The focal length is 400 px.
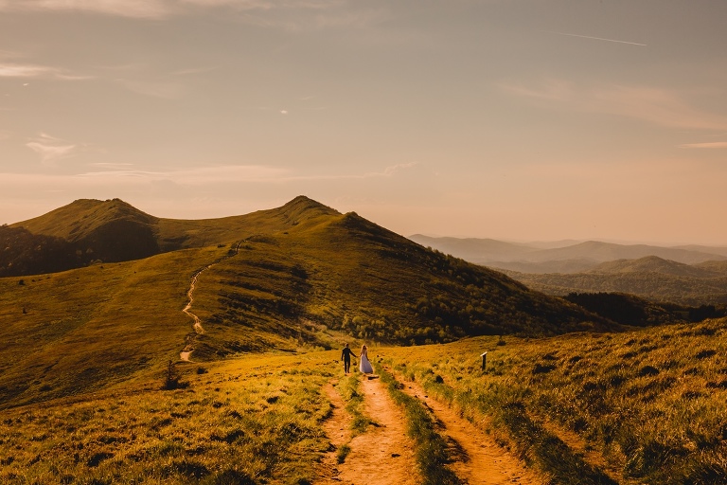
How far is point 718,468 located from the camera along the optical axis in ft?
31.3

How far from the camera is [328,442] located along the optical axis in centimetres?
1673

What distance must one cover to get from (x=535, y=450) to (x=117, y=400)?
2933cm

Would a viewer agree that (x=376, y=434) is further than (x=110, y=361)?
No

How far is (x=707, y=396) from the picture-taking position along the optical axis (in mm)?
13633

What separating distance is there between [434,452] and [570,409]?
6.01m

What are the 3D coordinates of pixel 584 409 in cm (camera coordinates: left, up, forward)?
(-850, -642, 1548)

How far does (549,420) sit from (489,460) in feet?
11.7

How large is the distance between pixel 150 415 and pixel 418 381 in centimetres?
1741

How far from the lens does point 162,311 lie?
72188mm

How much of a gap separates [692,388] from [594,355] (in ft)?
26.5

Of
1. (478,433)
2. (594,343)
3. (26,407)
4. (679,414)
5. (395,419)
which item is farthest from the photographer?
(26,407)

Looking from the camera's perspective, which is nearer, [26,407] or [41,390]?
[26,407]

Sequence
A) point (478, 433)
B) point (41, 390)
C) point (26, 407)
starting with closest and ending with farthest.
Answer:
point (478, 433), point (26, 407), point (41, 390)

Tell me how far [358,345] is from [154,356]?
116ft

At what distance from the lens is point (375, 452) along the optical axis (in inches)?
613

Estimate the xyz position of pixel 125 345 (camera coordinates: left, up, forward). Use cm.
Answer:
(3289, -1419, 5566)

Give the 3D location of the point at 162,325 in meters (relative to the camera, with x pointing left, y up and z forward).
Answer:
(32.02, -13.19, 64.12)

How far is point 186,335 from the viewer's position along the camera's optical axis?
58719 mm

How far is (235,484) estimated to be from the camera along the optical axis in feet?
40.0

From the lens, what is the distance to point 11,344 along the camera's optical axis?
60.7 meters

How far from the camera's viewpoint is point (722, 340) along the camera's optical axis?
18172mm

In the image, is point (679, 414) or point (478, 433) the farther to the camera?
point (478, 433)
